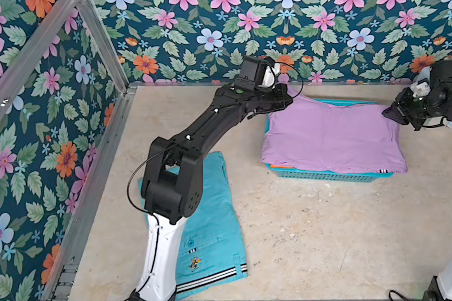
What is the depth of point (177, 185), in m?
0.569
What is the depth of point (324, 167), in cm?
88.0
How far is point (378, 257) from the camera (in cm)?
85.2
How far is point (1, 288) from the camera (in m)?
0.722
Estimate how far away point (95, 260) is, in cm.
85.3
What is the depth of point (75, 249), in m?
0.878
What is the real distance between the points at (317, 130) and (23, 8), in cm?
79.7
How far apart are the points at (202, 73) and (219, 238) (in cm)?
60.9
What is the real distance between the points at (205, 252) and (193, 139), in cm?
37.6
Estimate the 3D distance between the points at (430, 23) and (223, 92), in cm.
74.4
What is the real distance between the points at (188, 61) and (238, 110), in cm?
56.3
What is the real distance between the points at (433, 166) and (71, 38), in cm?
112.8
